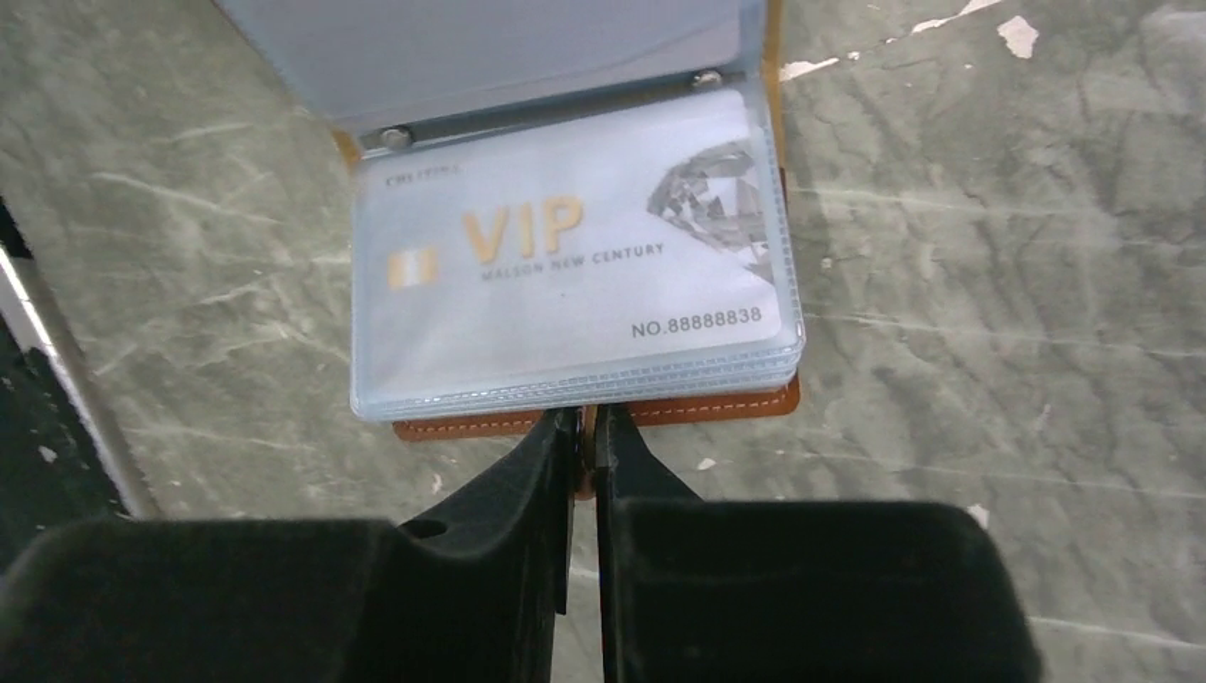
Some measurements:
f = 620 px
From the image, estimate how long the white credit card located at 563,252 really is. Approx. 86 mm.
